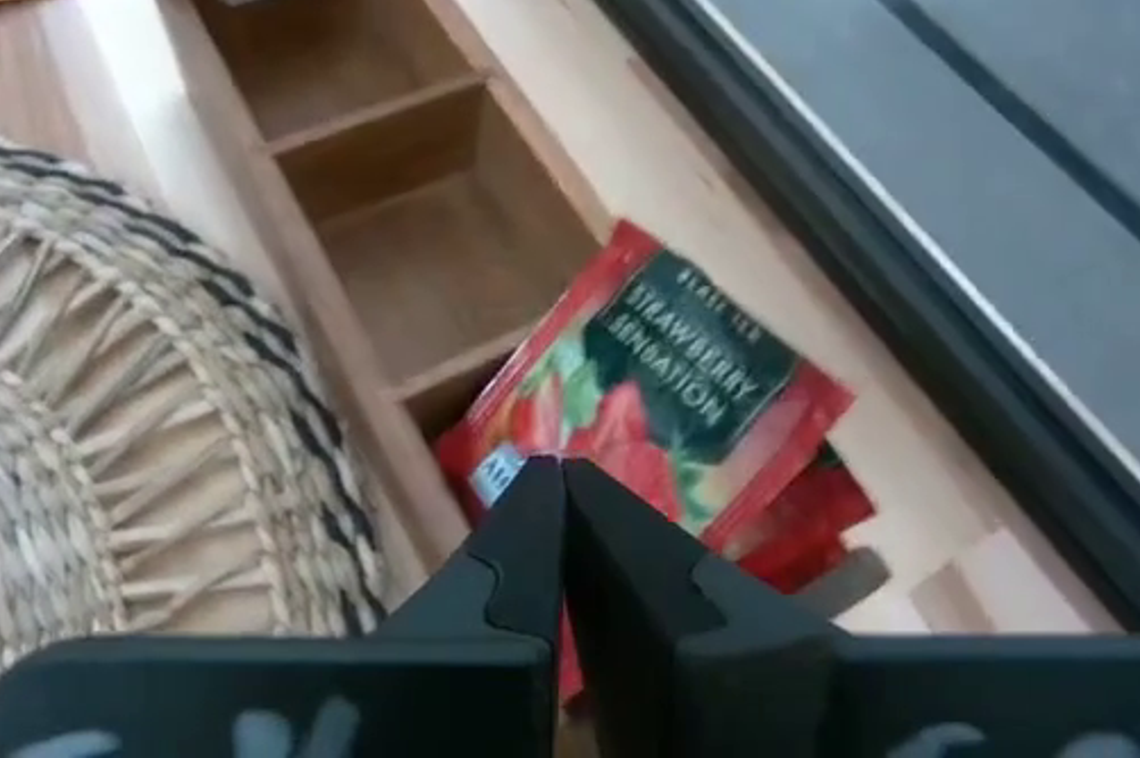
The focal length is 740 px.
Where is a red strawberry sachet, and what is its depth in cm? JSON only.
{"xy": [650, 384], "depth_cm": 14.8}
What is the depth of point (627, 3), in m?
0.284
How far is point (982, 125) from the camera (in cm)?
148.2
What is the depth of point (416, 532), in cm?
17.5
